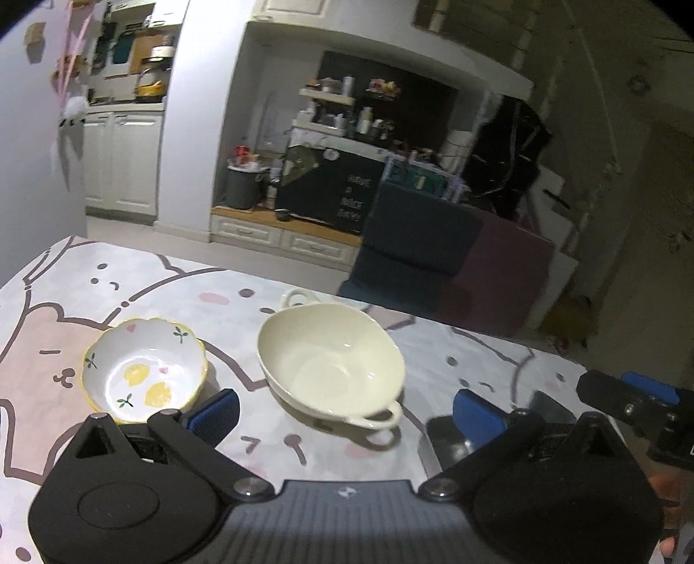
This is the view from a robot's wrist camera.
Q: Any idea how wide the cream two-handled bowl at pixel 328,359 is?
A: ~17.4 centimetres
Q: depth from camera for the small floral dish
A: ~32.7 centimetres
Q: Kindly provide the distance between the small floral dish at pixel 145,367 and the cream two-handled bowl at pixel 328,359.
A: ~23.7 centimetres
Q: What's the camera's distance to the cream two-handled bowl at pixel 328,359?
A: ~43.2 centimetres
